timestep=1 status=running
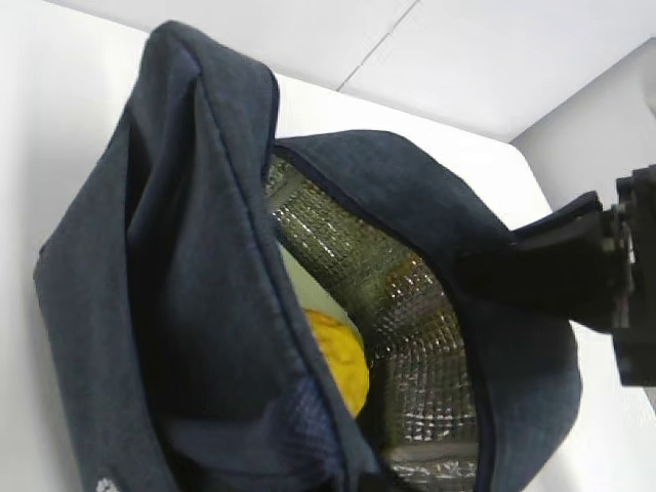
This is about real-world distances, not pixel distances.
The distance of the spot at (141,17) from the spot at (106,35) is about 4.1 centimetres.
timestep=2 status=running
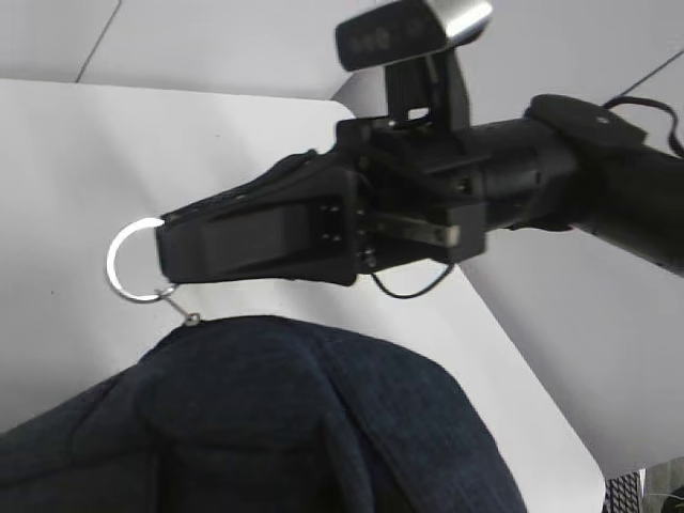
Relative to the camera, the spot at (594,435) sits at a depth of 61.1 centimetres.
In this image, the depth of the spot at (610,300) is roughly 56.9 centimetres.
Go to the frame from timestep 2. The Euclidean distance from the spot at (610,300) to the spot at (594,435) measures 16.5 centimetres.
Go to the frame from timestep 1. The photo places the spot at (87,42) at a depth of 40.0 centimetres.
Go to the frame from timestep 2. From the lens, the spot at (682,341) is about 53.7 centimetres away.
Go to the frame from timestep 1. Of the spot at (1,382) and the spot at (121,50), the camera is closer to the spot at (1,382).
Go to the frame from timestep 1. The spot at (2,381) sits 25.4 centimetres from the camera.
